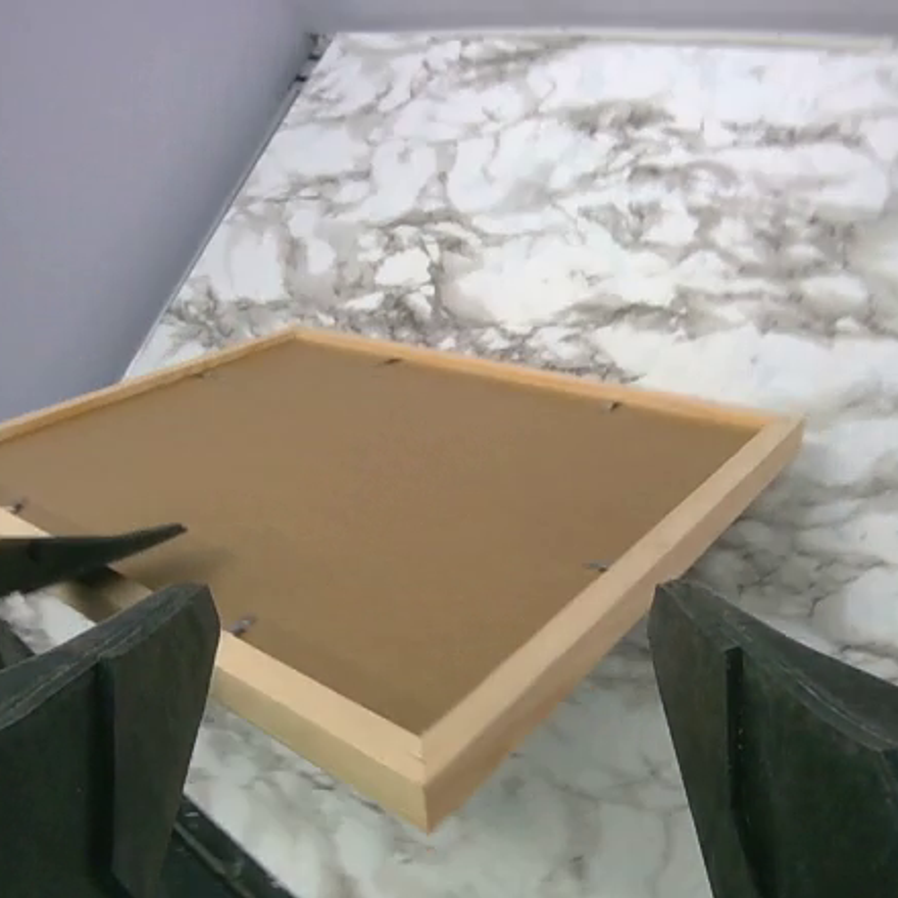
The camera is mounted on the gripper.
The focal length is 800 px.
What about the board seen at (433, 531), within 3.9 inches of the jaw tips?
No.
